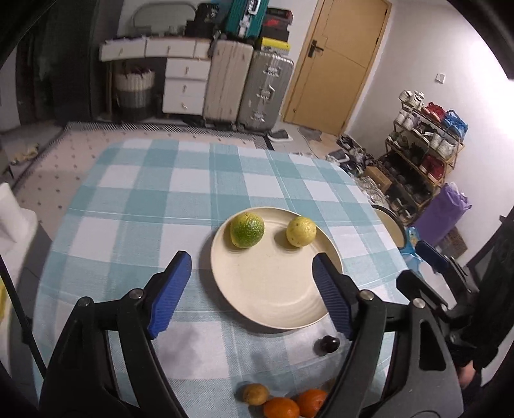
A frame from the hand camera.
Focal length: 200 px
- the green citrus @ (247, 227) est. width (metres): 0.052
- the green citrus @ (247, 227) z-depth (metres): 0.290
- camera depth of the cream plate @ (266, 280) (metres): 0.283
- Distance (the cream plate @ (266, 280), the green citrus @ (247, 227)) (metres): 0.088
